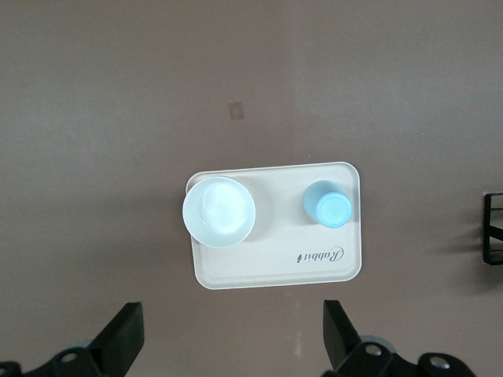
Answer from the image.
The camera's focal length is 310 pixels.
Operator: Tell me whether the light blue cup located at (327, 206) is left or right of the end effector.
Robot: To grasp the light blue cup located at (327, 206), the jaws have to slide right.
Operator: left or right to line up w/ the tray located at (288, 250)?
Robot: To grasp the tray, the jaws have to slide right.
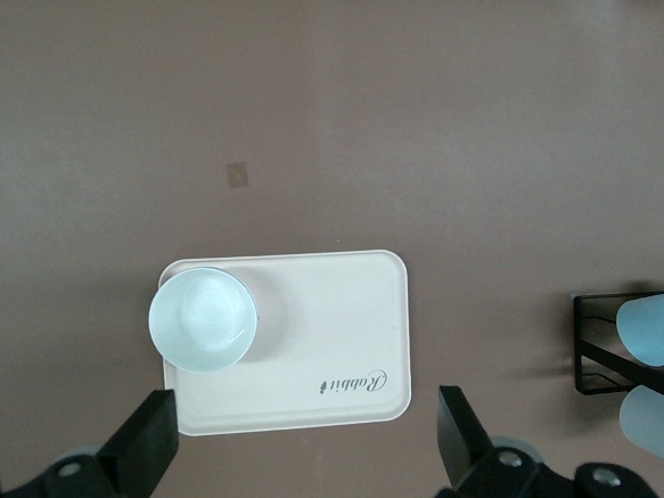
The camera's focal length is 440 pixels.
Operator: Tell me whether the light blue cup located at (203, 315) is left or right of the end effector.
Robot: To grasp the light blue cup located at (203, 315), the jaws have to slide left.
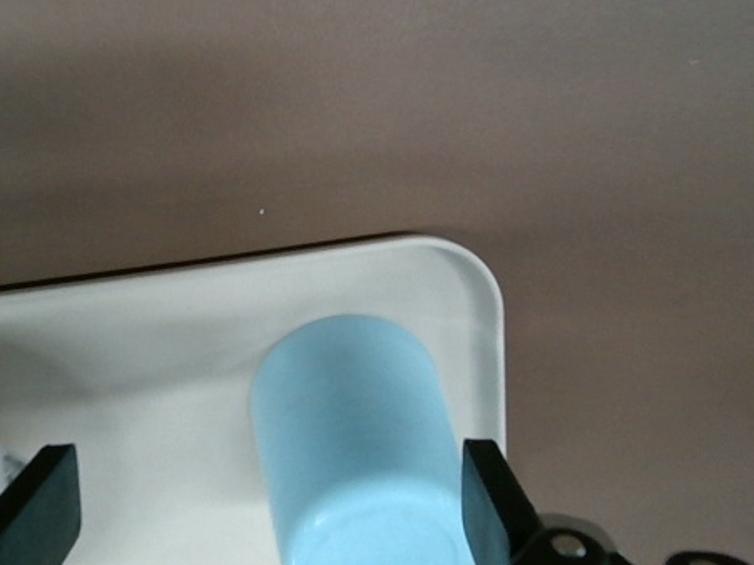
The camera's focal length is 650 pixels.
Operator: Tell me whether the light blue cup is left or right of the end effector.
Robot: To grasp the light blue cup, the jaws have to slide right.
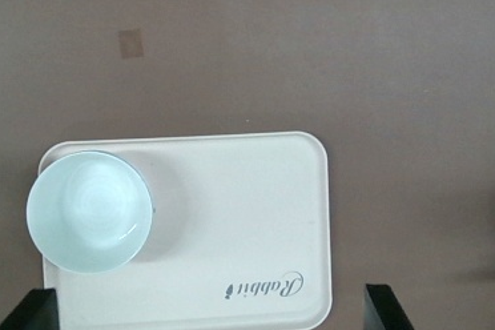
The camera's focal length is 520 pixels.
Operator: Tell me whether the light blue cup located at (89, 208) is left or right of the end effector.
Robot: To grasp the light blue cup located at (89, 208), the jaws have to slide left.
